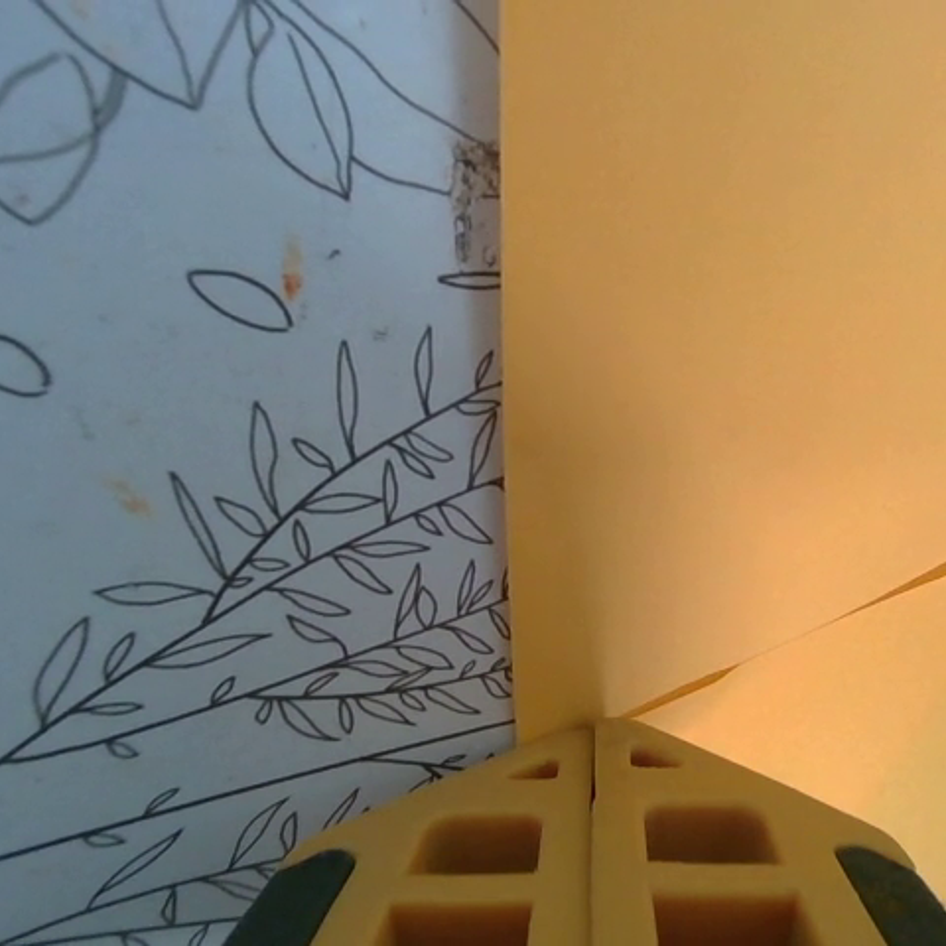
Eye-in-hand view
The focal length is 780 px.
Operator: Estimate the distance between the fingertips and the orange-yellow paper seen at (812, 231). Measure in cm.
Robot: That's about 6.5 cm.
